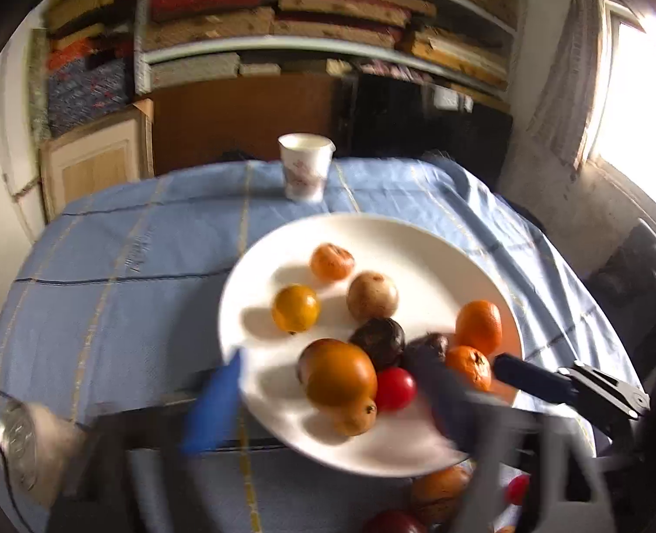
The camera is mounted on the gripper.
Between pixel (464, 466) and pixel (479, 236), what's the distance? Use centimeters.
Approximately 32.5 cm.
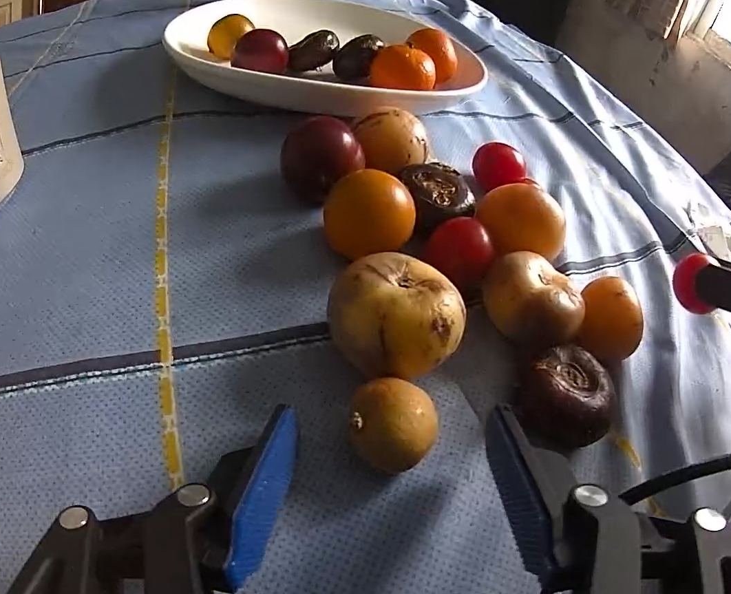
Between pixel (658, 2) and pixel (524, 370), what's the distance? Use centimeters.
Approximately 157.1 cm.
